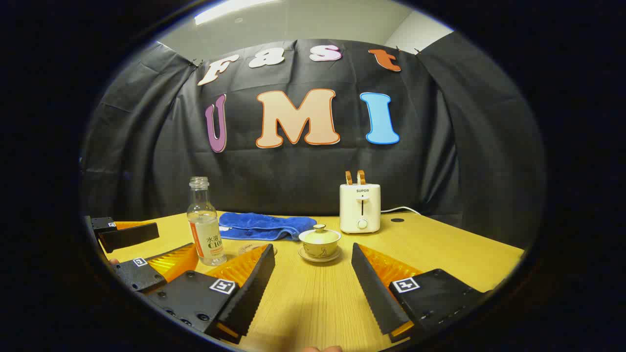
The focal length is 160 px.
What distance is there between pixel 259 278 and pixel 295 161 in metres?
0.620

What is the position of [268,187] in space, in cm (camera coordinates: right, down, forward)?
(-21.0, 3.6, 71.0)

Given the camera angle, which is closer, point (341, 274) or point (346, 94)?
point (341, 274)

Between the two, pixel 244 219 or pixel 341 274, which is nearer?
pixel 341 274

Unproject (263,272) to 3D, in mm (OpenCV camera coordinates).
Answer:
(-40, 84, 100)

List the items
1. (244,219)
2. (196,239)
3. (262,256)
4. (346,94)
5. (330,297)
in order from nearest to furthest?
(262,256) → (330,297) → (196,239) → (244,219) → (346,94)

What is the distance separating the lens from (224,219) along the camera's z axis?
0.506 metres

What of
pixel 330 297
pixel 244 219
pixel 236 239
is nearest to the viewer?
pixel 330 297

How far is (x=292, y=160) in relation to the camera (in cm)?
68.2

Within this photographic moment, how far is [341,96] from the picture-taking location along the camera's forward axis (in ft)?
2.112

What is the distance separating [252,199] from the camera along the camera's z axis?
728 millimetres

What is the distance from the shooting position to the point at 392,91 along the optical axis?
62.1cm

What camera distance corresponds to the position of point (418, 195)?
637 millimetres

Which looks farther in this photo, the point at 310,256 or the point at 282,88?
the point at 282,88

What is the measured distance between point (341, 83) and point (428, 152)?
588 millimetres

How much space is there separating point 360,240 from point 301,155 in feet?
1.515

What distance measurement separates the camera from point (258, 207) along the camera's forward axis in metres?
0.737

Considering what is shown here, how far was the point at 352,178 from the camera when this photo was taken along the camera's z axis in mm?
678

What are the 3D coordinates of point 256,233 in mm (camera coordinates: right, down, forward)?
(-178, 190, 440)

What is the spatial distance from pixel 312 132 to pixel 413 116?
53.1 centimetres

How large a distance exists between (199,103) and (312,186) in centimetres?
93.0

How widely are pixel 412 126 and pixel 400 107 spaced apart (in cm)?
12.9

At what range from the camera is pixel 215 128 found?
25.85 inches
